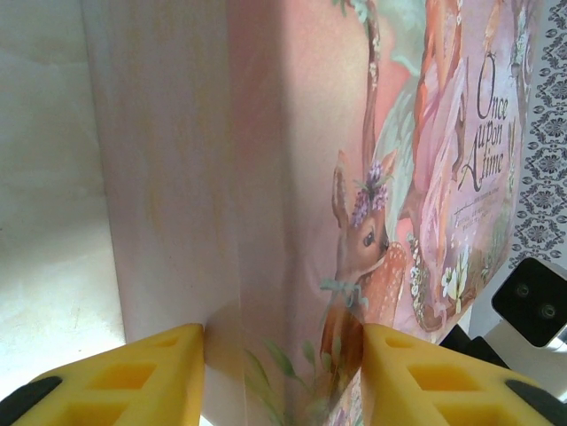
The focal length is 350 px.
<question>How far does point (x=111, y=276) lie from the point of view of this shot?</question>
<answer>12.4 cm.</answer>
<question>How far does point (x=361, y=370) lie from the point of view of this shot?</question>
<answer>8.4 cm.</answer>
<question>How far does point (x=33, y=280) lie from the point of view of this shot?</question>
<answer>10.6 cm.</answer>
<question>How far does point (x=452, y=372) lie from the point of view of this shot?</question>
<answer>7.0 cm.</answer>
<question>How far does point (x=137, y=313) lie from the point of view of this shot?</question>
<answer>11.7 cm.</answer>
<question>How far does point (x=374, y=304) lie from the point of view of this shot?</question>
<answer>9.2 cm.</answer>
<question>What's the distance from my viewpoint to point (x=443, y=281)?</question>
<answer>13.9 cm.</answer>
